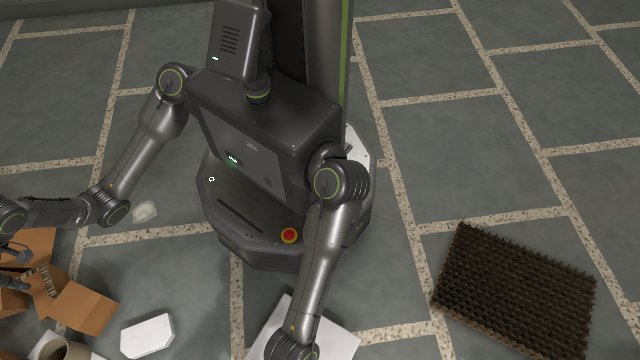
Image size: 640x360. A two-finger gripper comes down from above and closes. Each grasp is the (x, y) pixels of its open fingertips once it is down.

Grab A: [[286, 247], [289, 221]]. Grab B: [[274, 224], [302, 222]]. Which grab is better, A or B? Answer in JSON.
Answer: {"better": "A", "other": "misses"}

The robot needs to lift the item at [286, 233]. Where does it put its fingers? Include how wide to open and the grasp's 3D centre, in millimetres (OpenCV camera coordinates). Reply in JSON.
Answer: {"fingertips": [[277, 235], [299, 234]], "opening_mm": 61, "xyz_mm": [-90, 158, 1054]}

